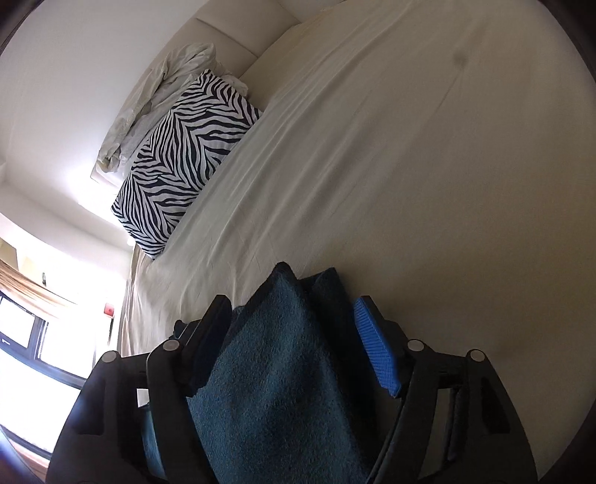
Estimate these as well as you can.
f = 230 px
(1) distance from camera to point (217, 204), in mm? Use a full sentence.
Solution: In this image, the depth of point (217, 204) is roughly 371 millimetres.
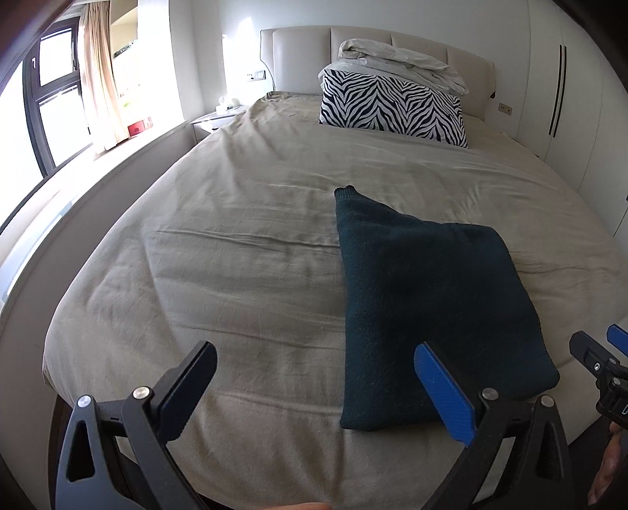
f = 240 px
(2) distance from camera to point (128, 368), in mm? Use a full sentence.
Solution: In this image, the depth of point (128, 368) is roughly 178 millimetres.
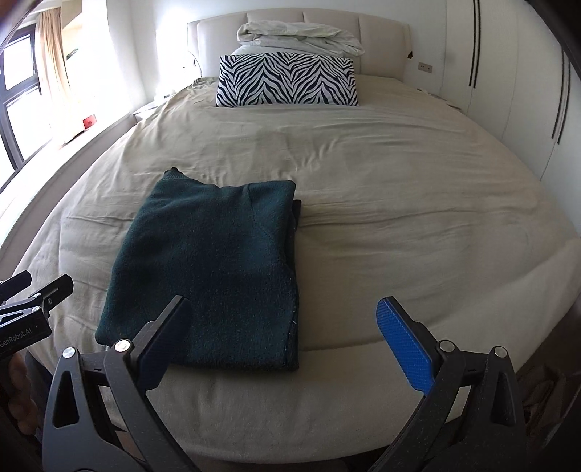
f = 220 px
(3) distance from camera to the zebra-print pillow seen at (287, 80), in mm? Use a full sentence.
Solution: In this image, the depth of the zebra-print pillow seen at (287, 80) is roughly 728 millimetres.
